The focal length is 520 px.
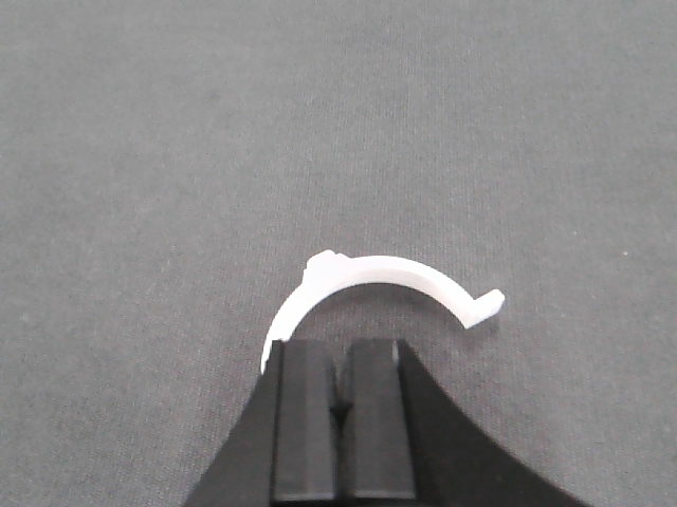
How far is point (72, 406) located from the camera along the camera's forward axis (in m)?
0.29

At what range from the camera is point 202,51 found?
41.9cm

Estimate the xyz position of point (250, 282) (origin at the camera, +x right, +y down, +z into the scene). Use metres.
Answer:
(-0.054, 0.027, 0.314)

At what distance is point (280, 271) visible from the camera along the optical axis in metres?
0.32

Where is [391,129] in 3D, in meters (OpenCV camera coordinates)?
(0.035, -0.075, 0.363)

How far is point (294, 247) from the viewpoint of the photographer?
32.3 cm

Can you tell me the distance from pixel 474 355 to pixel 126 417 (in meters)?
0.19

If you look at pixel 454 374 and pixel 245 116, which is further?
pixel 245 116

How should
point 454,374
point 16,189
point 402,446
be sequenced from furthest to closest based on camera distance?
point 16,189 → point 454,374 → point 402,446

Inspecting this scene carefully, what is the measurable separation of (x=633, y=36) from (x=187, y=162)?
13.13 inches

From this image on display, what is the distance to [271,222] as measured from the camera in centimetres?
33.4

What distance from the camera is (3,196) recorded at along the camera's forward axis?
362 millimetres

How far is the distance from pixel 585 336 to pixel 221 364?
0.20m

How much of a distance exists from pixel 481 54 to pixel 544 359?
9.01 inches

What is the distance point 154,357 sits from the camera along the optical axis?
0.30 metres

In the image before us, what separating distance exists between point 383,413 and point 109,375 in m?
0.25

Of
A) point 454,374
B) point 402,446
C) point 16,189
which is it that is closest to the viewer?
point 402,446

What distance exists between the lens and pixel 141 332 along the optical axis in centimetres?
30.4

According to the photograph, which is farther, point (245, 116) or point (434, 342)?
point (245, 116)

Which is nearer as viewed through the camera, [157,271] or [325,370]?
[325,370]

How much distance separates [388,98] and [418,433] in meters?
0.33

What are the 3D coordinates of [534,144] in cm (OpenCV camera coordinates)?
(12.7, -6.2, 34.8)

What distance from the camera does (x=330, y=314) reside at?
0.30 meters
